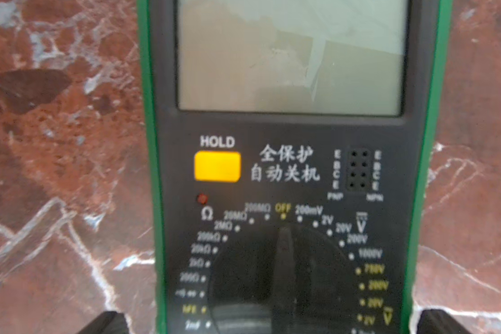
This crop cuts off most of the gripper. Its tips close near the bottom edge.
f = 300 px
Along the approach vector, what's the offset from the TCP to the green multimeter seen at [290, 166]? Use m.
0.011 metres

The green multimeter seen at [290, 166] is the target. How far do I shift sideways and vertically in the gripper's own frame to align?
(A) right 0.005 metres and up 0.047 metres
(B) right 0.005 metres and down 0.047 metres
(A) right 0.005 metres and up 0.047 metres

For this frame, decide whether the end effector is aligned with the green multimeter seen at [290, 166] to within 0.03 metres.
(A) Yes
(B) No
(B) No

